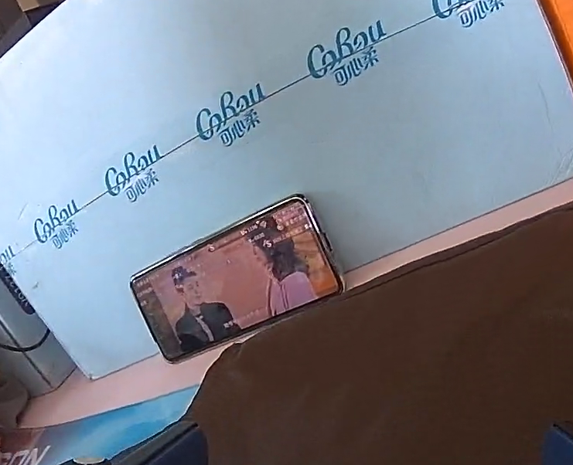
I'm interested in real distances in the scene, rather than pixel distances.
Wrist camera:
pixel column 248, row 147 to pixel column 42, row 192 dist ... 174mm
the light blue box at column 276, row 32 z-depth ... 350mm
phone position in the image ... column 237, row 287
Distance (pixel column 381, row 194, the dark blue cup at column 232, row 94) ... Not in the image
